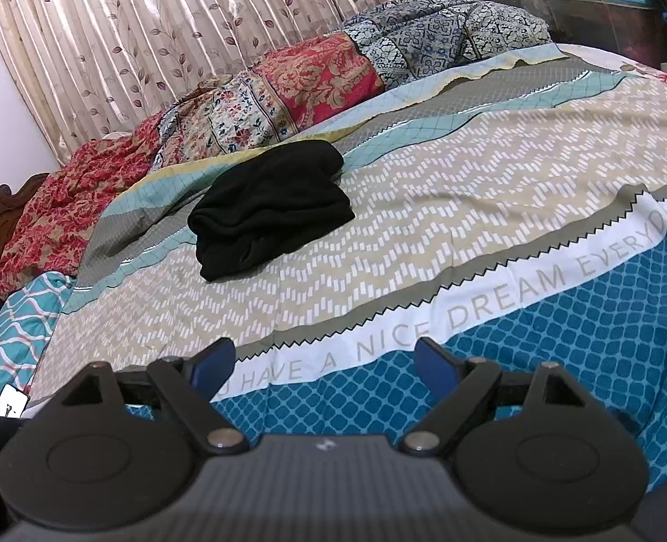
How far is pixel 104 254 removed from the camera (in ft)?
2.45

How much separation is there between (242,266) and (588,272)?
0.35 meters

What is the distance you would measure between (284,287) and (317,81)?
529 mm

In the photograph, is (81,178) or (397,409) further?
(81,178)

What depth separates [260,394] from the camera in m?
0.25

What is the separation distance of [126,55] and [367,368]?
1560mm

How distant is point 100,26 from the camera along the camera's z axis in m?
0.88

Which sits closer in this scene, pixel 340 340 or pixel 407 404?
pixel 407 404

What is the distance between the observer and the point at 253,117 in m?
0.67

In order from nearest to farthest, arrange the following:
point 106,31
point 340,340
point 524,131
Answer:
point 340,340 → point 524,131 → point 106,31

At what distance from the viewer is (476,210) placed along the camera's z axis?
0.930ft

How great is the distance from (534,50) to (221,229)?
74.8 centimetres

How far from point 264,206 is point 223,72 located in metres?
1.11

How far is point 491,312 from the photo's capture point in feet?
0.69

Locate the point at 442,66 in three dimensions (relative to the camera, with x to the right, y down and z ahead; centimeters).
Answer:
(25.8, -47.0, 63.6)

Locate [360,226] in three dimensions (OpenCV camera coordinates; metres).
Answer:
(0.030, -0.049, 0.367)

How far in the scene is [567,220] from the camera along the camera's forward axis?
8.84 inches

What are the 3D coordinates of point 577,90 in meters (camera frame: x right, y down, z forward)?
(0.391, -0.281, 0.362)

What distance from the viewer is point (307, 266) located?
352 millimetres

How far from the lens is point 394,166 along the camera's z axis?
407 millimetres

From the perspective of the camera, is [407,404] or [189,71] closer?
[407,404]

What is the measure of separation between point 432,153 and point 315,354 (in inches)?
11.09

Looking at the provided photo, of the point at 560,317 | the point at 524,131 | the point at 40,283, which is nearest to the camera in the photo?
the point at 560,317
